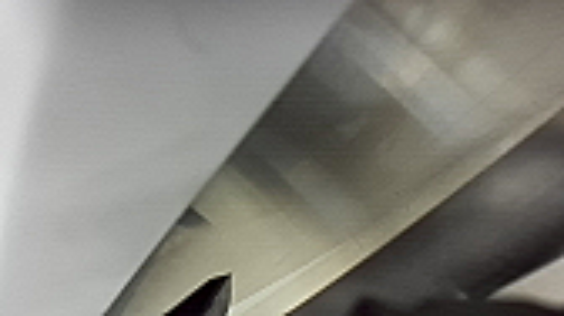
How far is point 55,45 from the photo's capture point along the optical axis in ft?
0.202

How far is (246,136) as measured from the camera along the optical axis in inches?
4.12

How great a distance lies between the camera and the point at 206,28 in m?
0.066

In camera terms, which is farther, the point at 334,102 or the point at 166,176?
the point at 334,102

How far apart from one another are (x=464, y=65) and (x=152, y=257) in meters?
0.188

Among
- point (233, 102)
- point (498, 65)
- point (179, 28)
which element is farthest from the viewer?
point (498, 65)

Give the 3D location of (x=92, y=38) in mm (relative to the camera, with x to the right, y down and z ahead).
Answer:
(-39, -24, 62)

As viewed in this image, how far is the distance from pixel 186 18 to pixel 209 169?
2.10 inches

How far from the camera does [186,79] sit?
74mm

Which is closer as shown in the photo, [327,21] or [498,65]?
[327,21]

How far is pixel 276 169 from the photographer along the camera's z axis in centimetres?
16.2

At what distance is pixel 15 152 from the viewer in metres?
0.078

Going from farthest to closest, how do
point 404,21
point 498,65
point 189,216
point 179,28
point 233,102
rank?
point 498,65 → point 189,216 → point 404,21 → point 233,102 → point 179,28

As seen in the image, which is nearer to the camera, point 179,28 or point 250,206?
point 179,28

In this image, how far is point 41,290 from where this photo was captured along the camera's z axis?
5.41 inches

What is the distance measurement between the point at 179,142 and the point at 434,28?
11.4cm

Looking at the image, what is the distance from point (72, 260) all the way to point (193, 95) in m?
0.099

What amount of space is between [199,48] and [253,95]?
0.069 feet

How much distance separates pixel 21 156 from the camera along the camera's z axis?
8.0 cm

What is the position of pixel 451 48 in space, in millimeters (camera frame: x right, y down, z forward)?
(81, -52, 144)

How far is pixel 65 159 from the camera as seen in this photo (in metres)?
0.085

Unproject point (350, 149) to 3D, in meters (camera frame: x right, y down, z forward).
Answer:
(0.041, -0.005, 0.182)

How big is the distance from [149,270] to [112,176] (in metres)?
0.095
